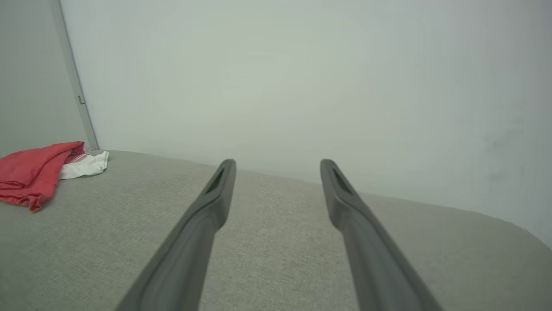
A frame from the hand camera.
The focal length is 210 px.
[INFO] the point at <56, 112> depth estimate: 0.733 metres
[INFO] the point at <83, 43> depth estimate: 0.728 metres
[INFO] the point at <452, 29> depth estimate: 0.440 metres
